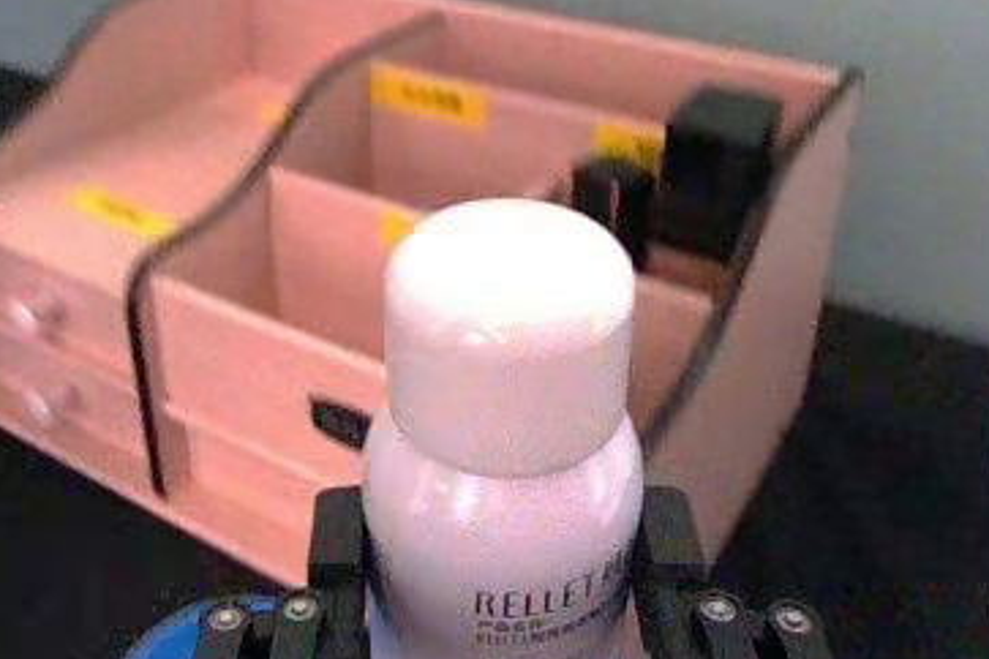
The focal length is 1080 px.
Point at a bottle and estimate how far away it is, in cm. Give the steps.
Position in the image: (502, 488)
Edges: (362, 481), (640, 469)
Apparent span = √((640 − 362)² + (481 − 469)²) = 278 px
True span ≈ 3.8 cm
Depth = focal length × true span ÷ apparent span = 1080 × 3.8 ÷ 278 = 14.8 cm
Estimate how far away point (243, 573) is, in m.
0.34
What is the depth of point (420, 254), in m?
0.14
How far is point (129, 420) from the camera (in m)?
0.38
